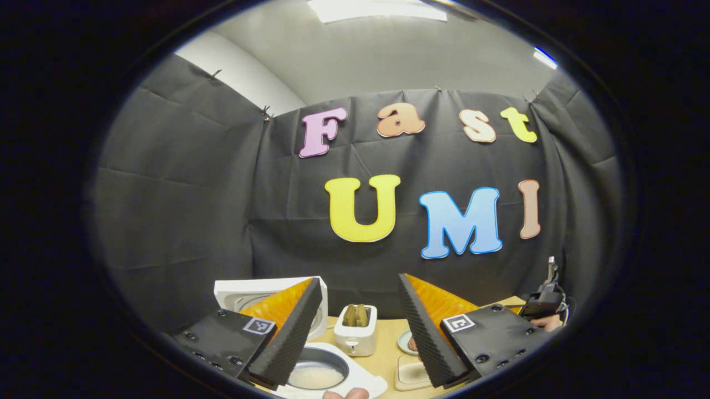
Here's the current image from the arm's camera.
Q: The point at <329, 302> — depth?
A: 756 millimeters
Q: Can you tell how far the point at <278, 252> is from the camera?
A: 863 millimeters
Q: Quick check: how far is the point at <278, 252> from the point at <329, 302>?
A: 411 millimeters
